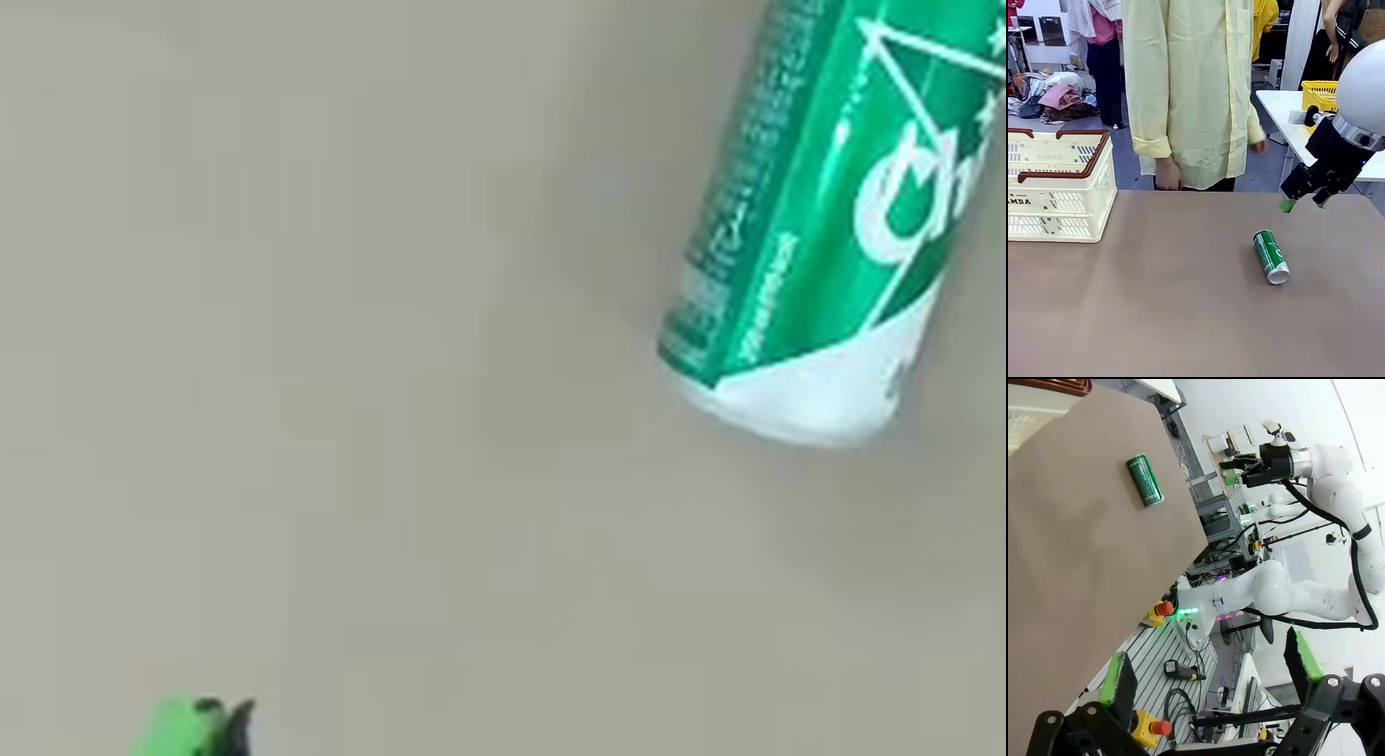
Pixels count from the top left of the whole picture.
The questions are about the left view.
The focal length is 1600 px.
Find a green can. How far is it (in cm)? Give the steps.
Location: (873, 105)
Edges: (748, 73), (991, 151)
Size in the image = sqrt((991 - 748)**2 + (151 - 73)**2) = 255 px
Physical size ~ 5.0 cm
Depth = focal length * physical size / size in the image = 1600 * 5.0 / 255 = 31.4 cm
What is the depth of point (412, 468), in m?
0.377
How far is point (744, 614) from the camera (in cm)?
36.9
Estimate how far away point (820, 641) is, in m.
0.367
